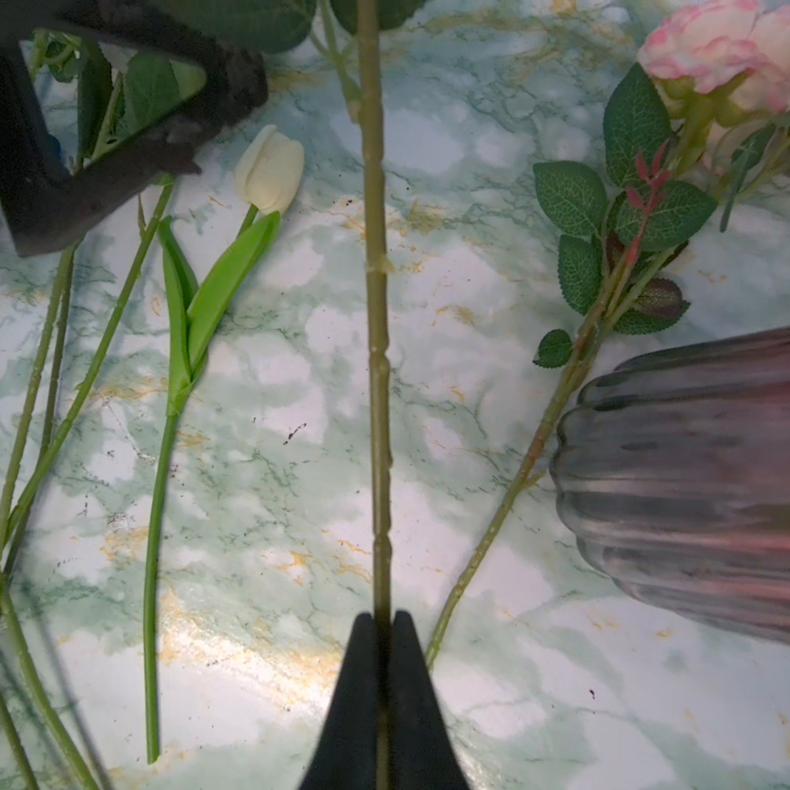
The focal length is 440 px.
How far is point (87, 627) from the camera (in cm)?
23.9
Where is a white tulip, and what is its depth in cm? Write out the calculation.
Location: (271, 168)
Edges: (250, 203), (291, 139)
Size in the image = √((291 - 250)² + (203 - 139)²) = 76 px
Physical size ≈ 4.1 cm
Distance from the camera = focal length × physical size / size in the image = 440 × 4.1 / 76 = 23.7 cm
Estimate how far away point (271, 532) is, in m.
0.235
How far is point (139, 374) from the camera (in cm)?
26.2
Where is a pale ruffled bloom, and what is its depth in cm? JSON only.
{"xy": [723, 41], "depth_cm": 19.4}
